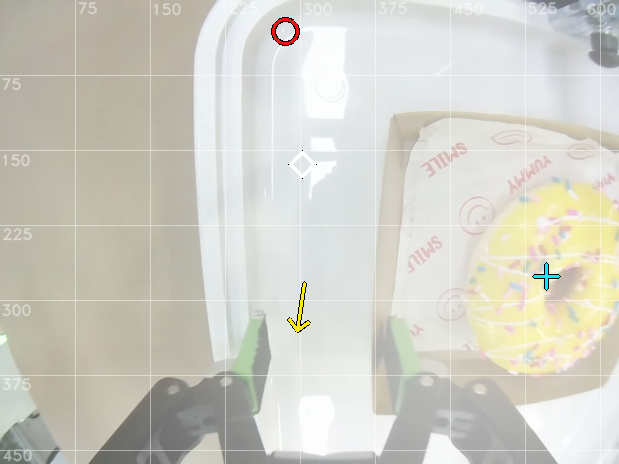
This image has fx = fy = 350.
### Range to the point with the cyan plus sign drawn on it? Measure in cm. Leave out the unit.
11.8

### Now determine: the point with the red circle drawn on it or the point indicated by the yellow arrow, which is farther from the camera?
point indicated by the yellow arrow

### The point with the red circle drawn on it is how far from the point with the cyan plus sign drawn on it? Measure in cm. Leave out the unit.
14.4

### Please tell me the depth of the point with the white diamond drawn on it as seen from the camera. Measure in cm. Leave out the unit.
14.8

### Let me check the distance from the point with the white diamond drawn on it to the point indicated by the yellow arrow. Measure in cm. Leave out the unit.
8.3

